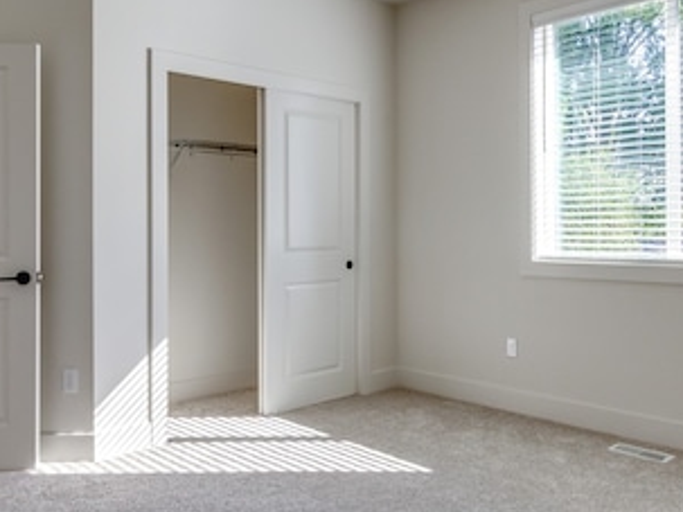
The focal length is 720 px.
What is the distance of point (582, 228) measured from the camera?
14.2 feet

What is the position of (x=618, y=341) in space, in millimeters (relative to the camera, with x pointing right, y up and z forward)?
(1574, -487, 4081)

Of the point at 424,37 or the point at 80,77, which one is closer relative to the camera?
the point at 80,77

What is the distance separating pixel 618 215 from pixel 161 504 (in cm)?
289

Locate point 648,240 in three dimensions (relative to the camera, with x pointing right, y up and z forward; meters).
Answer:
(1.71, 0.09, 4.00)

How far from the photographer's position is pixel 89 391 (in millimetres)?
3716

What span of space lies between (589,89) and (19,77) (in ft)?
10.2

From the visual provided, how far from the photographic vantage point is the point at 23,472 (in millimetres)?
3502

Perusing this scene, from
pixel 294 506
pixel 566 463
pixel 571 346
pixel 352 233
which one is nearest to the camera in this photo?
pixel 294 506

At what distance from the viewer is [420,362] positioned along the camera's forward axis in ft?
17.2

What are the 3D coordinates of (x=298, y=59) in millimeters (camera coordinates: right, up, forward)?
(-276, 1273, 4713)

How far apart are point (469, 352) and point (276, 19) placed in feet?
8.28

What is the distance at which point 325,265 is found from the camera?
4936mm

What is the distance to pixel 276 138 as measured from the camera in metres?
4.59

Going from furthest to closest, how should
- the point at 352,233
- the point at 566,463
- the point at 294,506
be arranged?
the point at 352,233 → the point at 566,463 → the point at 294,506

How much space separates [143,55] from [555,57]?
2.43 metres

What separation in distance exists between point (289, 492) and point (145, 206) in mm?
1719

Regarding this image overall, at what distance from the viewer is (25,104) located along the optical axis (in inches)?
139

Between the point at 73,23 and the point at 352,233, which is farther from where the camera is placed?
the point at 352,233

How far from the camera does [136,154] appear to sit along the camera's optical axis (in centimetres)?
390

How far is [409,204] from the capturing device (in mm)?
5275

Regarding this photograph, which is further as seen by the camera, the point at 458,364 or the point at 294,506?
the point at 458,364

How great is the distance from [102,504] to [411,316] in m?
2.75
